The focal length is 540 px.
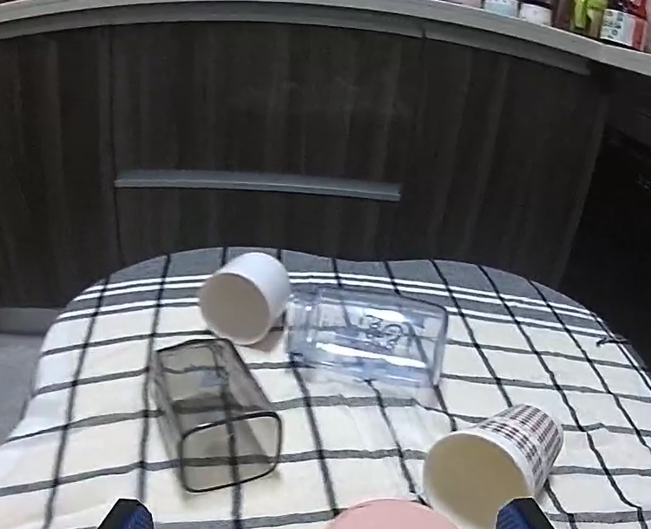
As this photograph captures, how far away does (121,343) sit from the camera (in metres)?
0.443

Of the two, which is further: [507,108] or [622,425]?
[507,108]

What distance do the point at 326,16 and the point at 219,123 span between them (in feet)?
0.972

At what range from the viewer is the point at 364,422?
38.3 centimetres

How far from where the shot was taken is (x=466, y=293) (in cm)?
58.5

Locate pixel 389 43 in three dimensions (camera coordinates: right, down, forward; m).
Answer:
(0.120, -0.430, 0.966)

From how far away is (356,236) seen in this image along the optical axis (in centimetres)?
114.5

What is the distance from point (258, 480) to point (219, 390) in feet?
0.220

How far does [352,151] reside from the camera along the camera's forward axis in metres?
1.064

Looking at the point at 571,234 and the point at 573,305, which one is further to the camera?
the point at 571,234

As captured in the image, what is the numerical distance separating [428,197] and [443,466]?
863 mm

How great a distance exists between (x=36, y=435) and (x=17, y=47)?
930mm

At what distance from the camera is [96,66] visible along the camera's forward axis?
952 mm

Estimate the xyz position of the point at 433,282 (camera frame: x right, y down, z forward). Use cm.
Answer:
(12.3, 1.9, 60.1)

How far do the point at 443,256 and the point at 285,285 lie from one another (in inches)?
29.95

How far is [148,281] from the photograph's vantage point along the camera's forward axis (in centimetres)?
55.0

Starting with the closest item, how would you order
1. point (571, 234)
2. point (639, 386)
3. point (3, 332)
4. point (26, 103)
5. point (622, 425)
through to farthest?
1. point (622, 425)
2. point (639, 386)
3. point (26, 103)
4. point (571, 234)
5. point (3, 332)

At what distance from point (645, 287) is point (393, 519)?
0.851m

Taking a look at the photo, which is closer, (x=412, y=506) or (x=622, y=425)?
(x=412, y=506)

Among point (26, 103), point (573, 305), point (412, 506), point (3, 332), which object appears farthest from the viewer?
point (3, 332)

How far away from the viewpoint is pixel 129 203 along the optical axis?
108.7 centimetres

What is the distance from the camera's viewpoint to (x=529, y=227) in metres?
1.138

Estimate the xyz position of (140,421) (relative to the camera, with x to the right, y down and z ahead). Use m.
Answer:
(-0.135, 0.110, 0.358)
